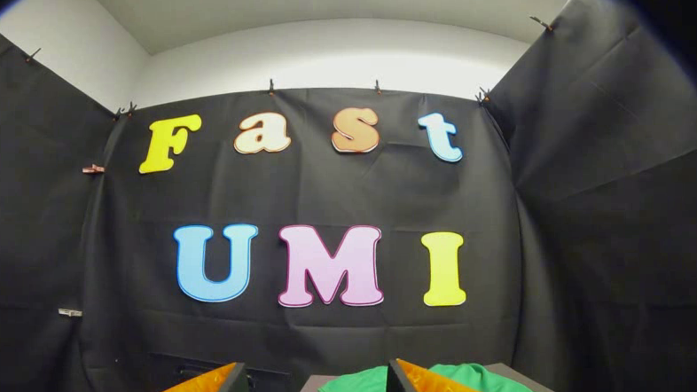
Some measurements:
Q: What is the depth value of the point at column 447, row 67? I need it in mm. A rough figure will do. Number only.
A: 1547
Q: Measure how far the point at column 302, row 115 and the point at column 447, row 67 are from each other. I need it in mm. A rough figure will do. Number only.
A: 1004
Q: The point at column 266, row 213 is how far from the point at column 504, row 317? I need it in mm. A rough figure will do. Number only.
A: 964
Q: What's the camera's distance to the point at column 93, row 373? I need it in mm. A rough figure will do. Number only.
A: 553
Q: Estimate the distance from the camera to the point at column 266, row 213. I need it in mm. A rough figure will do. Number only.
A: 999
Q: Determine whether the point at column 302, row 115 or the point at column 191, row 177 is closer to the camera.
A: point at column 191, row 177
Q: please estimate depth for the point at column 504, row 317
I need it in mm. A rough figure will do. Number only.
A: 846
